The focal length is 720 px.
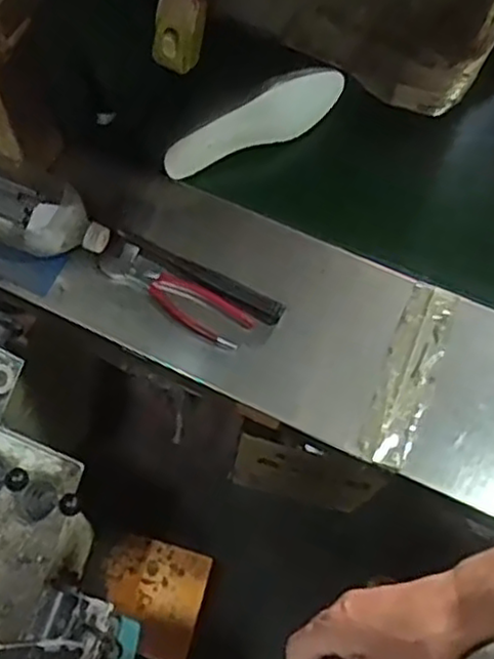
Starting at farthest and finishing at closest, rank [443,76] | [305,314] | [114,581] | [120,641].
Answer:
[114,581], [305,314], [120,641], [443,76]

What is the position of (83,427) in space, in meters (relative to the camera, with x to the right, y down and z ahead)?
(-0.336, 0.201, 1.477)

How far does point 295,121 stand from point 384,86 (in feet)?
1.501

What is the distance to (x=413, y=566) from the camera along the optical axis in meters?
1.549

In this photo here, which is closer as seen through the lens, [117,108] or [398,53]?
[398,53]

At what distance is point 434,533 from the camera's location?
4.920ft

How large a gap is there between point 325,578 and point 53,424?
65.8 cm

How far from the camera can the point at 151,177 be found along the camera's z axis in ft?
2.837

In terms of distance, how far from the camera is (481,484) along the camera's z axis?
2.533 feet

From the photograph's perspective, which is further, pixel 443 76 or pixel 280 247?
pixel 280 247

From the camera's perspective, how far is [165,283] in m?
0.814

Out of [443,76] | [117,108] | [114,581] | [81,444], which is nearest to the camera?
[443,76]

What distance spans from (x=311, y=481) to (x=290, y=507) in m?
0.201

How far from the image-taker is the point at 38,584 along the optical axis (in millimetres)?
732

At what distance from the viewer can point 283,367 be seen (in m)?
0.792

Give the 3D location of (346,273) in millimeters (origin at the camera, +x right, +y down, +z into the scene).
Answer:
(116, -66, 845)

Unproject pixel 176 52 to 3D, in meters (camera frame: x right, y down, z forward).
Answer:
(-0.050, -0.199, 0.503)

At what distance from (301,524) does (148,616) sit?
423 mm

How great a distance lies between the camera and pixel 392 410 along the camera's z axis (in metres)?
0.790

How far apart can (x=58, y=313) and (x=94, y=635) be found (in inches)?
13.09

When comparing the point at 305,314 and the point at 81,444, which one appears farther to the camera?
the point at 81,444

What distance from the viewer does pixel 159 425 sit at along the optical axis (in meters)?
1.504

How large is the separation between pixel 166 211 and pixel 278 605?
1037mm
